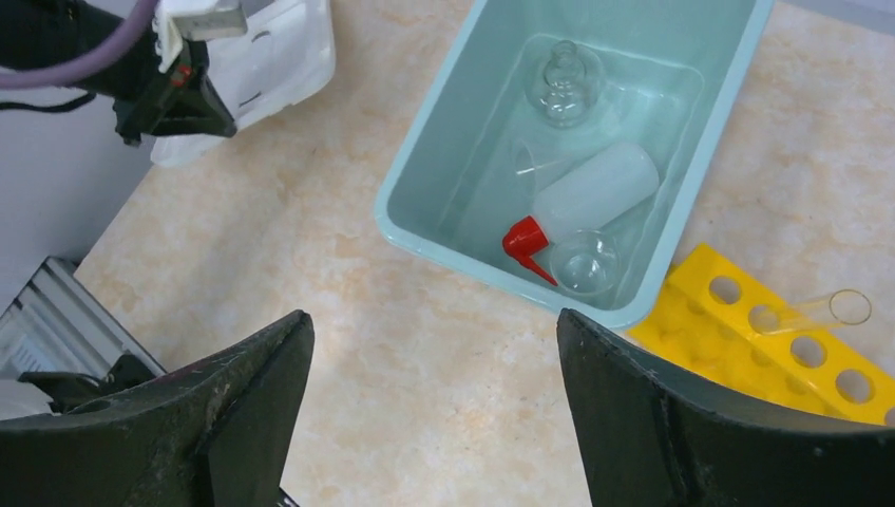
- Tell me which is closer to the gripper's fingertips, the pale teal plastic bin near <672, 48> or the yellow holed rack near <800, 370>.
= yellow holed rack
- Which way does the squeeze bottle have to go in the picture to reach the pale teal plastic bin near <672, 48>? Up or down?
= up
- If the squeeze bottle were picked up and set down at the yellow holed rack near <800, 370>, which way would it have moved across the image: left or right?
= right
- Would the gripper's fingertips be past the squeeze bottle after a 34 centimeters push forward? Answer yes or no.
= Yes
